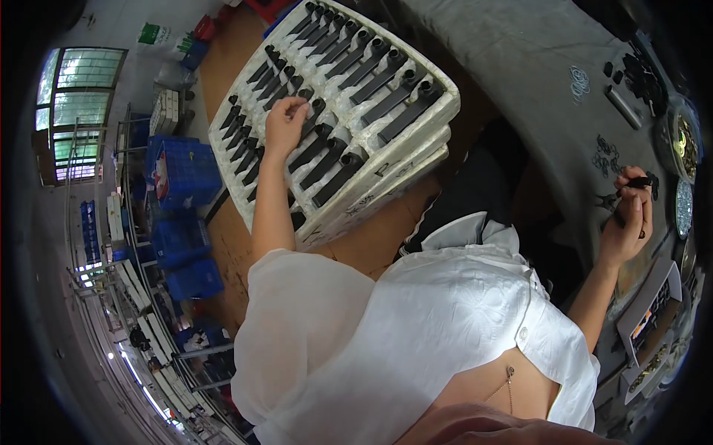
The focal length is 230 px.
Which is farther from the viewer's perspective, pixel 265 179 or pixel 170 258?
pixel 170 258

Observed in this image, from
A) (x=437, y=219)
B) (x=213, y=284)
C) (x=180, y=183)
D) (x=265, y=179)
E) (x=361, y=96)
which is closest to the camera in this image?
(x=265, y=179)

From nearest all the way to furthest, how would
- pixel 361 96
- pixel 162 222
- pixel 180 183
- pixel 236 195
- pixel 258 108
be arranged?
pixel 361 96, pixel 258 108, pixel 236 195, pixel 180 183, pixel 162 222

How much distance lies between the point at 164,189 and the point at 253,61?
131.3 centimetres

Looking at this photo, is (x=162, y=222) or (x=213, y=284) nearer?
(x=162, y=222)

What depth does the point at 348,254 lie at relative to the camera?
123.5 cm

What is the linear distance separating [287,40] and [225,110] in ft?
0.925

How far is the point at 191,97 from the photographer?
5.394ft

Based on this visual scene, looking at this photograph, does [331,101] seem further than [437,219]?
No

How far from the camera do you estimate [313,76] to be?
40.1 centimetres

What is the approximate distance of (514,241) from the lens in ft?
1.216

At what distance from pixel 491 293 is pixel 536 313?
0.227 ft

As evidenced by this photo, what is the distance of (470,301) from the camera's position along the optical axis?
0.177m

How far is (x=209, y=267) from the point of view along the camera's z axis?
63.89 inches

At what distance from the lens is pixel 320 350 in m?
0.142

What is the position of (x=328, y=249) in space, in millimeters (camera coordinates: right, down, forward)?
(-183, 186, 1225)

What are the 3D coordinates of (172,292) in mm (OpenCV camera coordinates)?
(-1732, 706, 1459)

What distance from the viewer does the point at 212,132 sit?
1.849 ft

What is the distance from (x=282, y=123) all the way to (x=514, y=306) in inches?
15.73

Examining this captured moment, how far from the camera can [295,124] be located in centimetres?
34.0

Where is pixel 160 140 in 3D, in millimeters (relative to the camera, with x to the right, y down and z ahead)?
(-1609, -600, 1215)

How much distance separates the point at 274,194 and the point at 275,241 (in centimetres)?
7.4

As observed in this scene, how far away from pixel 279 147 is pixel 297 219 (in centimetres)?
18.6
